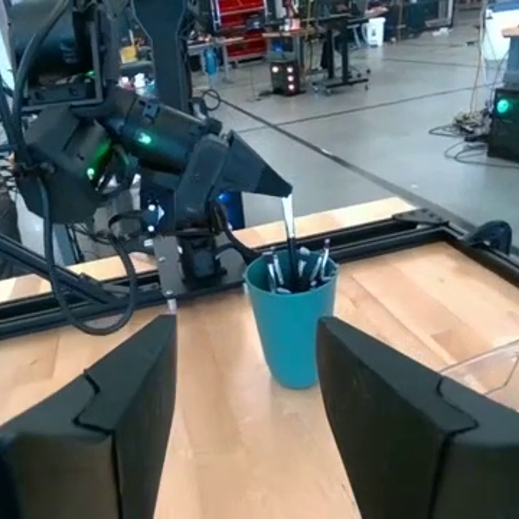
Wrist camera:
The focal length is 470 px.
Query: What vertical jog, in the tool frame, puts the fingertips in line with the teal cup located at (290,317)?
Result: Down 14 cm.
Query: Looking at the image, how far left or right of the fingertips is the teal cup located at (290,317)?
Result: Right 6 cm.
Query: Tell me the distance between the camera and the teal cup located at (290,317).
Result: 42 cm.
